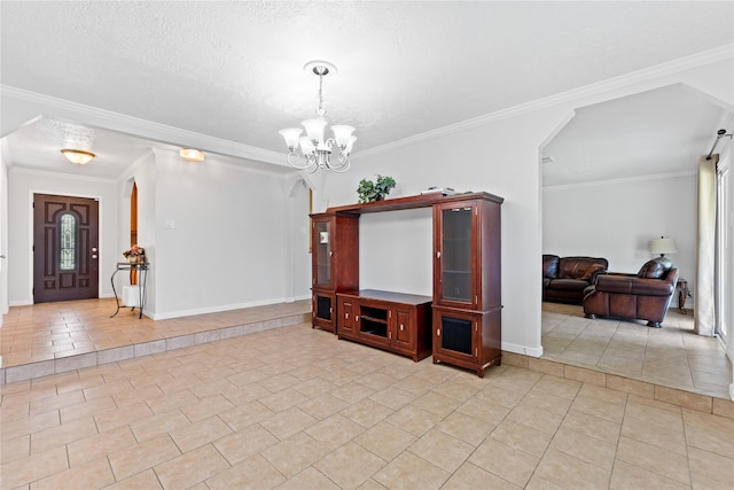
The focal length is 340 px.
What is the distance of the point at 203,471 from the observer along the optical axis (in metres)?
1.83

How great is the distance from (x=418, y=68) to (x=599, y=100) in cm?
167

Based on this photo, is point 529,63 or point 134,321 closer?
point 529,63

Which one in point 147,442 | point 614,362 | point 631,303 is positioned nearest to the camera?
point 147,442

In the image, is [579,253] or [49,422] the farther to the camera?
[579,253]

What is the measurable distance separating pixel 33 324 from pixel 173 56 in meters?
4.54

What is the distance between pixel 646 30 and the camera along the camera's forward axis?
7.18ft

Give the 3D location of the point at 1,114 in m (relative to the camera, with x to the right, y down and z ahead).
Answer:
(-3.10, -1.11, 2.89)

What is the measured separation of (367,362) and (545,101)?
3.09 meters

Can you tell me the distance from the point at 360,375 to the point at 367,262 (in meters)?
1.94

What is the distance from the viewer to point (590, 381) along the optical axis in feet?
9.78

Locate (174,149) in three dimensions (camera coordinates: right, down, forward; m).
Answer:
(-2.75, -1.36, 4.87)

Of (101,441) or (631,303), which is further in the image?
(631,303)

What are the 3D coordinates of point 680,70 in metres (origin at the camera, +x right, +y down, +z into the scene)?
(2.37, -1.32, 2.58)

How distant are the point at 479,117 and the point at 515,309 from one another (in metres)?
2.04

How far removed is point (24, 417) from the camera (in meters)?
2.42

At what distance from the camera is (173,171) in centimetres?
497

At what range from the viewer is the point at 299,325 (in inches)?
202

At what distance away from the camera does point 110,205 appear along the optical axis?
7008 millimetres

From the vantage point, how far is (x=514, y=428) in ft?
7.45

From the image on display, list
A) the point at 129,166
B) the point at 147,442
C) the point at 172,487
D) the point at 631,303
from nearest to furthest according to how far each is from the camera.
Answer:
the point at 172,487, the point at 147,442, the point at 631,303, the point at 129,166

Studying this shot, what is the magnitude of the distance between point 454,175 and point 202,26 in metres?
2.77

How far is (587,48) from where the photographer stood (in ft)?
7.84
